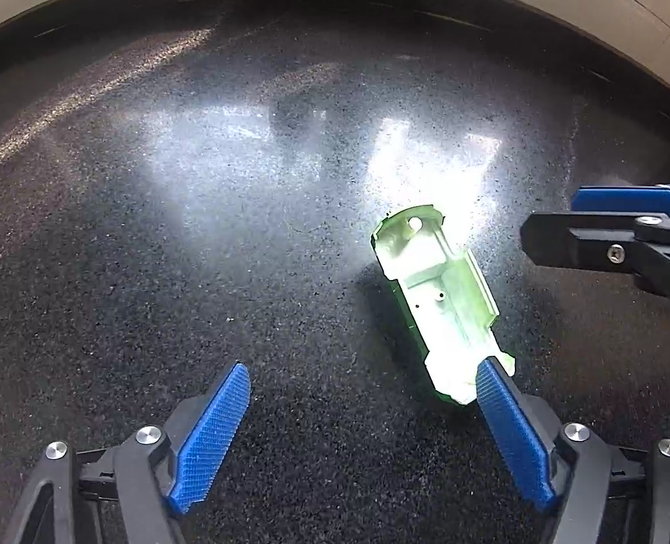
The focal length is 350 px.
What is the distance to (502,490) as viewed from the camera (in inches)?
4.81

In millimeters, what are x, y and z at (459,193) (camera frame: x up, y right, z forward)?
(43, 67, 178)

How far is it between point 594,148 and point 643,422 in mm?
209

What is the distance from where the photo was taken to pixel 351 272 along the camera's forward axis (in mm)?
155

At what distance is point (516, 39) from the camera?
0.268 meters

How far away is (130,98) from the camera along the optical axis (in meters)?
0.189

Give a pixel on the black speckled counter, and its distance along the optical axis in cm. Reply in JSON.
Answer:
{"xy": [184, 255], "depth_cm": 15.2}

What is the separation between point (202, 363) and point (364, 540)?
99mm

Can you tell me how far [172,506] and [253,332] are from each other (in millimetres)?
89

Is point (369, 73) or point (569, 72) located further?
point (569, 72)

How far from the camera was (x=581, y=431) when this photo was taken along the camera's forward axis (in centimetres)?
6.3

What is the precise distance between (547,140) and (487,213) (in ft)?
0.329

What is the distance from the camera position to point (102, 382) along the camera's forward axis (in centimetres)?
12.6

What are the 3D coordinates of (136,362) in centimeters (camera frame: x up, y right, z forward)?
(-3.9, -8.6, 13.1)

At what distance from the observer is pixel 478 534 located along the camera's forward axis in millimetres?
114

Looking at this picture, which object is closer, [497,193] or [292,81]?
[497,193]

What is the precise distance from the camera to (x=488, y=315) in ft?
0.438

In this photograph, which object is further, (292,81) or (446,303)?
(292,81)
